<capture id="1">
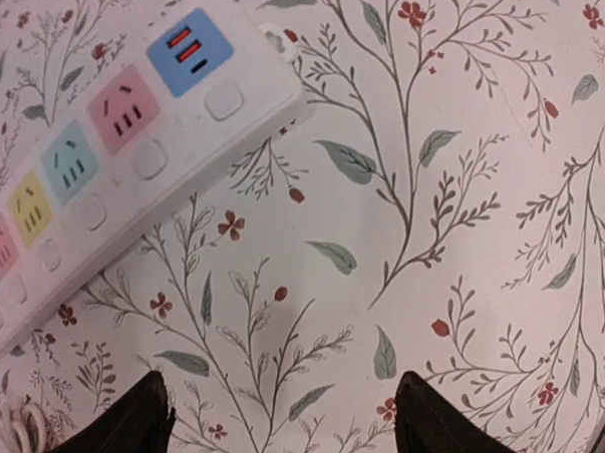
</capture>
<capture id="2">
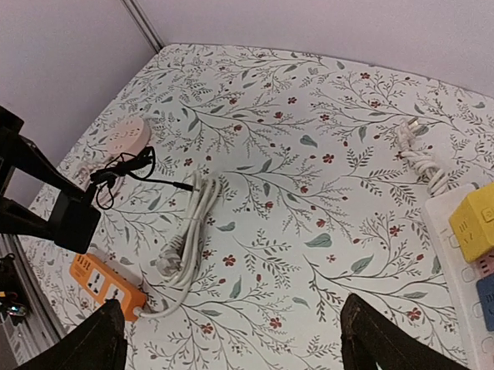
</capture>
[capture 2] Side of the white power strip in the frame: right.
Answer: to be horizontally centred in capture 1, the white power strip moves right.
